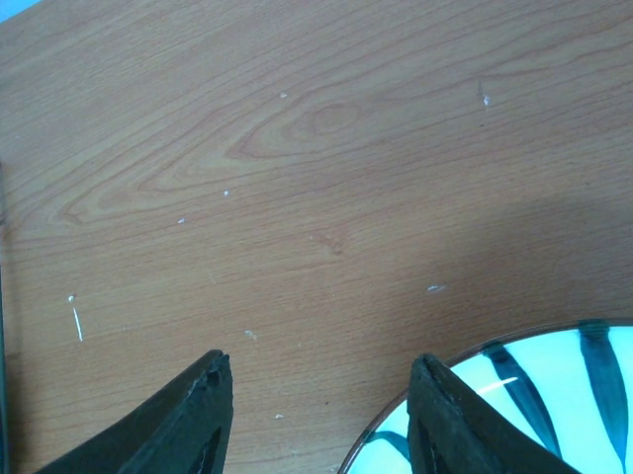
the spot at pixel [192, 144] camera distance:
251 millimeters
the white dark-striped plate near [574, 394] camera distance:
124 millimeters
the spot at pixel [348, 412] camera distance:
195 millimeters
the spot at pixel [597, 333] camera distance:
117 millimeters
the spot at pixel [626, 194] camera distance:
169 millimeters
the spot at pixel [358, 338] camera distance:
198 millimeters
